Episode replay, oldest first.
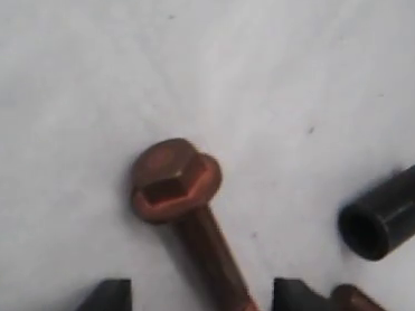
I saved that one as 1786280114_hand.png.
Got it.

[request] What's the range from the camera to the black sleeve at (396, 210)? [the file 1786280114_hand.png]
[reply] 5.7 in
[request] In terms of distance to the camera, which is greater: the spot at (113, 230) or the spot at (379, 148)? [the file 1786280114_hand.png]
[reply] The spot at (379, 148)
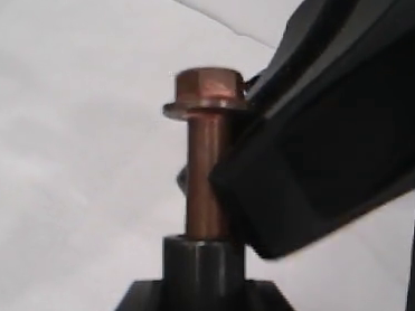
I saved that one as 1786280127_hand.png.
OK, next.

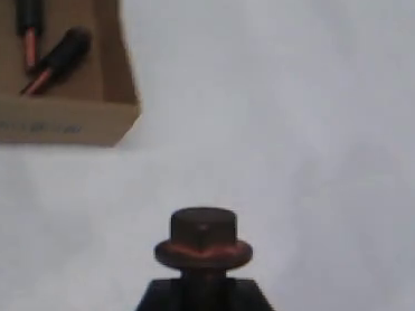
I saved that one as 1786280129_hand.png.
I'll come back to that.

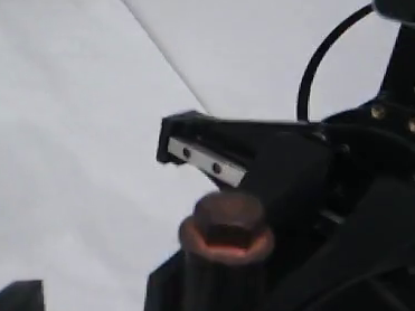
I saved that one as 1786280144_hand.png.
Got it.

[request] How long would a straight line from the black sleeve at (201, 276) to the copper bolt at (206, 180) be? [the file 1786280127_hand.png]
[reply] 0.8 in
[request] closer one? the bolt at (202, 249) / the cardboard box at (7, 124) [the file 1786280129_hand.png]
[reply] The bolt
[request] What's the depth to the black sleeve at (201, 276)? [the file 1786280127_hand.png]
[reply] 4.2 in
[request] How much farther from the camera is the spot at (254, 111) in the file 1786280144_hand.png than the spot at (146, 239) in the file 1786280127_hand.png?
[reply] 13.2 in
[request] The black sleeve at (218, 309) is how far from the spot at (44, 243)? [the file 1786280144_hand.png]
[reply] 15.7 in
